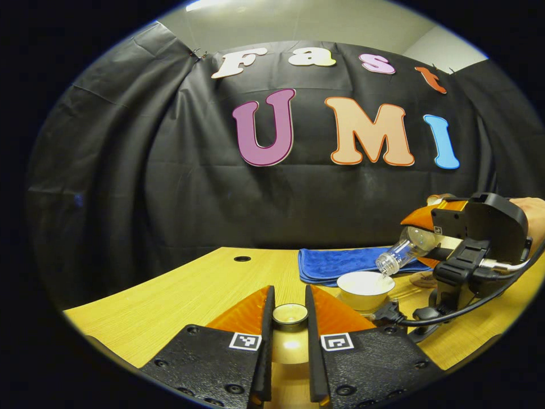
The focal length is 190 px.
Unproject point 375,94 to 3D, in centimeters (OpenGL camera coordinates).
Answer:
(40.9, 52.7, -53.2)

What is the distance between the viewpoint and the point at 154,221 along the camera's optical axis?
21.95 inches

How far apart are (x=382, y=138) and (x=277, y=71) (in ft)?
1.85

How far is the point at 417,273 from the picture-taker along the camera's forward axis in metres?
0.27

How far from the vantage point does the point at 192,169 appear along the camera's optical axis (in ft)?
2.13

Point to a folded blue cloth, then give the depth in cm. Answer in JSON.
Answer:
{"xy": [337, 264], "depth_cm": 38.0}

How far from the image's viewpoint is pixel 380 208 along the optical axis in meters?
0.56

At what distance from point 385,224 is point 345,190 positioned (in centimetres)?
21.1

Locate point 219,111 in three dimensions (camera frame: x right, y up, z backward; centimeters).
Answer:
(-23.4, 45.1, -66.2)

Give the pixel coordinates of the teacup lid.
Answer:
(290,313)

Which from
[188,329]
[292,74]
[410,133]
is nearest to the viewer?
[188,329]

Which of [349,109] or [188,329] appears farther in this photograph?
[349,109]

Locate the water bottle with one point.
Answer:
(402, 253)

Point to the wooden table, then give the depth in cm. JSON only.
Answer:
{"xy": [166, 295], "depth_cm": 25.2}

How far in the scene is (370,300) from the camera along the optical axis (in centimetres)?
17.9

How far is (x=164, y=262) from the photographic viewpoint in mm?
577

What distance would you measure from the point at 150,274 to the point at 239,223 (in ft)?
1.44

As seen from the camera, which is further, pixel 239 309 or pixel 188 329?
pixel 239 309

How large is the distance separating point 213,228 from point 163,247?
0.22 metres

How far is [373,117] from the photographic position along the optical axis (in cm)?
53.3

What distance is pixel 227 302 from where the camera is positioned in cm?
25.8
